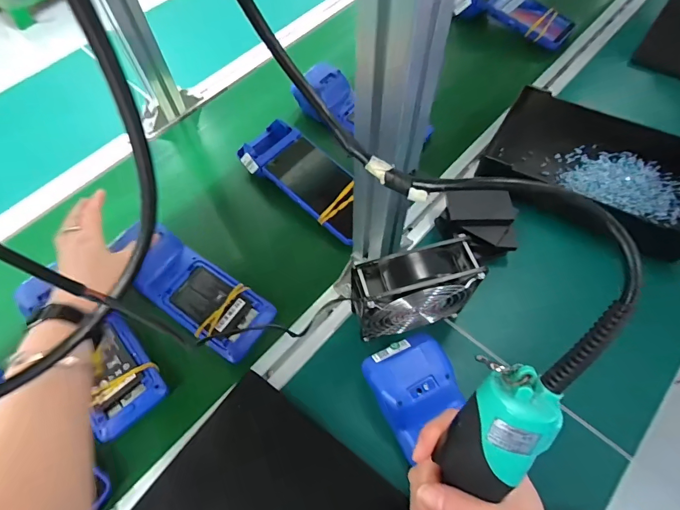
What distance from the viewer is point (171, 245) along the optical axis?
48.2cm

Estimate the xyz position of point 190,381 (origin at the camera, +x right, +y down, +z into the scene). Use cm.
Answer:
(-17.6, 14.9, 44.4)

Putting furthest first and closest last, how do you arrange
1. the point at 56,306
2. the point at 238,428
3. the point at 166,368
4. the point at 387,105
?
the point at 166,368
the point at 238,428
the point at 56,306
the point at 387,105

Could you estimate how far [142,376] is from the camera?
0.413 metres

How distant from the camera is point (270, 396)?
41.0cm

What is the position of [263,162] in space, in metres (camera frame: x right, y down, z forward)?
(-0.105, -0.126, 0.522)

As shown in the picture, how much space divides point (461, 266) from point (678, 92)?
64.2cm

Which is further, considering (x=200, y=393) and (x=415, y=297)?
(x=200, y=393)

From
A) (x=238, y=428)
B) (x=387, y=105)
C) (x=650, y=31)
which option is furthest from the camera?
(x=650, y=31)

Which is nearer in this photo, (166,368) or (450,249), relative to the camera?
(450,249)

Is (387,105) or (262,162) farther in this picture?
(262,162)

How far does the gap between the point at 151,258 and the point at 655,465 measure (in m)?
1.606

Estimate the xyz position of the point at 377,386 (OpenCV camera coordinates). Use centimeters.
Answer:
(3.6, 12.8, 37.9)

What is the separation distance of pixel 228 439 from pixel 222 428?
0.013 m

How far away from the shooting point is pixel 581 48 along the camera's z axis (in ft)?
2.181

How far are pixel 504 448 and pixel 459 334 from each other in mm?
240

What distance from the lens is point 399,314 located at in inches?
15.76

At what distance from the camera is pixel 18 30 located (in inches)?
77.32

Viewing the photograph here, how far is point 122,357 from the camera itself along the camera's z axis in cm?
42.3

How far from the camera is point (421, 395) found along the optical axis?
0.370 metres

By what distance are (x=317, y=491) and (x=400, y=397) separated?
121 mm

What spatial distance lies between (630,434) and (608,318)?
303 mm

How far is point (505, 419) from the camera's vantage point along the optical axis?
211mm
